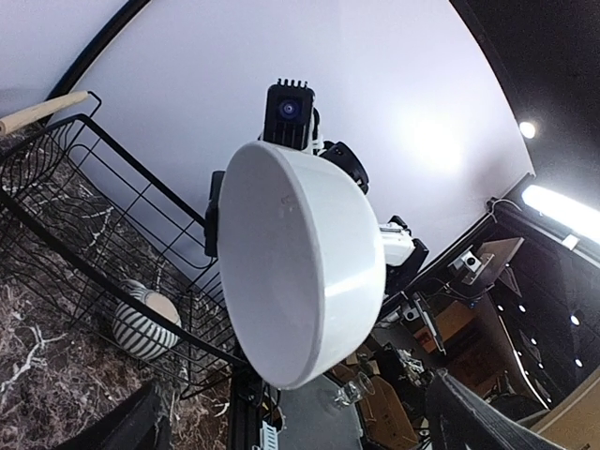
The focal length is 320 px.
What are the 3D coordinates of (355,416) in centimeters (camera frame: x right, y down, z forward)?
(20.5, 61.2, 89.9)

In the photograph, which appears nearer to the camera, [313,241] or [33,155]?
[313,241]

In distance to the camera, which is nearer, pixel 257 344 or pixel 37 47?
pixel 257 344

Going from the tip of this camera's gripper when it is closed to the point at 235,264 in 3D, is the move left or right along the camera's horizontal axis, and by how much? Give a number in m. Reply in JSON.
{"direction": "left", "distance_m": 0.034}

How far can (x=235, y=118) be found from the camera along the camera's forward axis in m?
0.68

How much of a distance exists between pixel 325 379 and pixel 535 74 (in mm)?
2200

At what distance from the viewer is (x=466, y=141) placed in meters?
0.70

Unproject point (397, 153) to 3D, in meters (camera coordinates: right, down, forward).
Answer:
(0.245, -0.170, 0.712)

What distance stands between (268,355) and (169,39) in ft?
2.34

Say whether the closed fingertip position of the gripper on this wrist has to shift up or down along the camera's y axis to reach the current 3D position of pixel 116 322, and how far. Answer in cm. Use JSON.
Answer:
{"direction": "down", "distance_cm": 7.9}

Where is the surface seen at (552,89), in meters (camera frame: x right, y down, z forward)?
(1.729, -0.906, 1.509)

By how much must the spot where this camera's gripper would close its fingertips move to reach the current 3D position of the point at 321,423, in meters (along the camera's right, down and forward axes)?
(0.072, 0.452, 0.628)

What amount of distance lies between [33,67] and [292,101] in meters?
0.61

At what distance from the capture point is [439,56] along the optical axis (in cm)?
62.5

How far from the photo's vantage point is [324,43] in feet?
2.04

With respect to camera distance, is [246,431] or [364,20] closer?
[246,431]

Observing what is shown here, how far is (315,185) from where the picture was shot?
111mm

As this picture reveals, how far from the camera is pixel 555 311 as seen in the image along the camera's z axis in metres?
3.24

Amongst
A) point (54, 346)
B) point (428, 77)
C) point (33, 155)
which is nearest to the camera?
point (54, 346)

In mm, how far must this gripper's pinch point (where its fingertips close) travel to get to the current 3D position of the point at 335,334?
25

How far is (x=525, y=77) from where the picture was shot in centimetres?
160.4

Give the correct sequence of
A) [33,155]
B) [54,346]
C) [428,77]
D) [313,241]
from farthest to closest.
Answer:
[428,77]
[33,155]
[54,346]
[313,241]

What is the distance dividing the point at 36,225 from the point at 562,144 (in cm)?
267.9

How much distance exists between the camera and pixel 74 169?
0.59 meters

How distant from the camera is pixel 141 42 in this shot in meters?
0.60

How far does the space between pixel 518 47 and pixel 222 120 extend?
2061mm

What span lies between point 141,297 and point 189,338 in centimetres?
10.5
